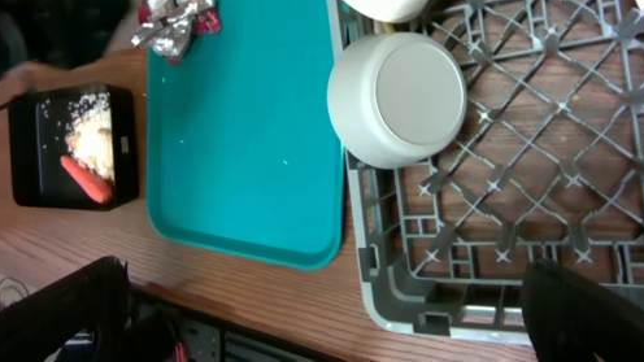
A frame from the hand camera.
- TCP approach offset of the square grey plastic lattice rack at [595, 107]: 25.8 cm
- the square grey plastic lattice rack left/right of gripper: right
- lateral gap from the gripper to the teal plastic tray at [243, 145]: left 10.5 cm
